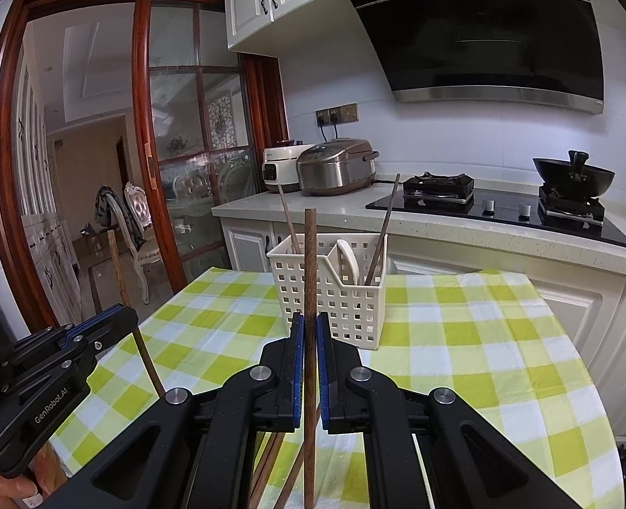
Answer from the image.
Prompt: How much distance separates the camera from point (477,254), in meters? A rough figure will do. Digits only.
Response: 0.53

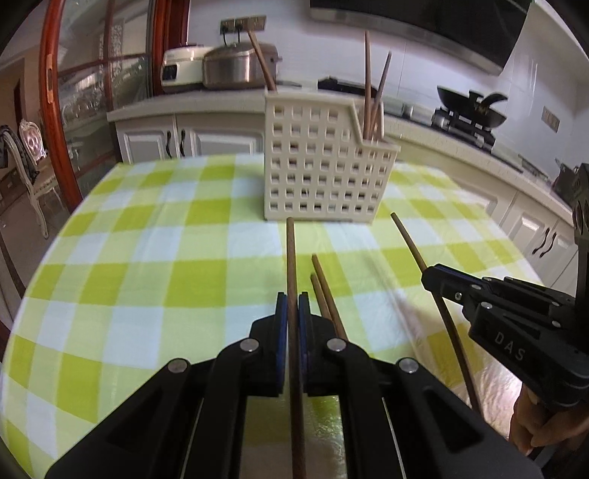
Prompt: How much distance separates the camera from point (241,363), in meters? A rough figure will do. Digits only.
Response: 0.07

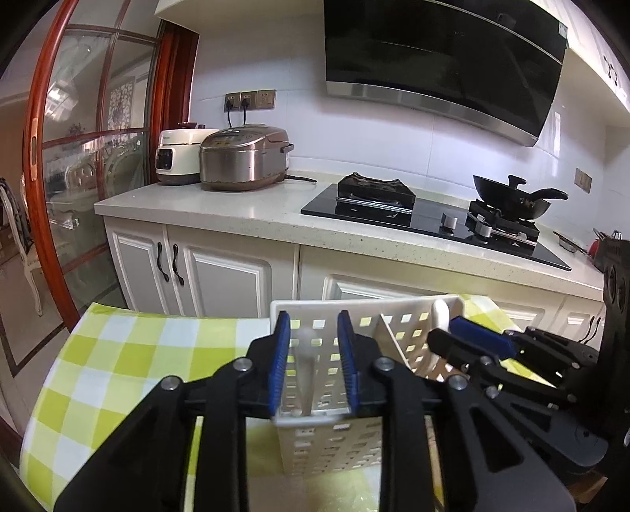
Prompt: How much distance separates the camera from point (365,126), in meters? A rough figure will do. Digits only.
Response: 0.86

